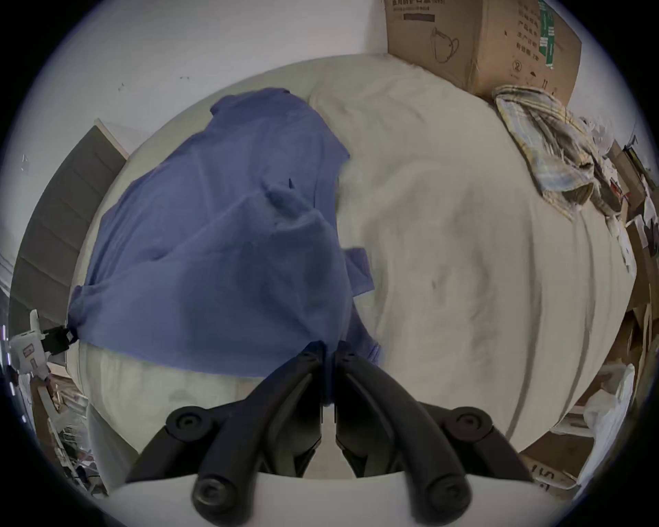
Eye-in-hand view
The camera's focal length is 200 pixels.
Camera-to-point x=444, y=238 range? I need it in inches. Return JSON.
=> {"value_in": 5.2}
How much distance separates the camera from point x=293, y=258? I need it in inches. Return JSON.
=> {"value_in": 5.7}
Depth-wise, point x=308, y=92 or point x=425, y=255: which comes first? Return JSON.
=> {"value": "point x=425, y=255"}
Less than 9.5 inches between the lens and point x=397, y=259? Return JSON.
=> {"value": true}
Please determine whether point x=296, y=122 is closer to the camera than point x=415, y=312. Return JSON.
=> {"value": false}
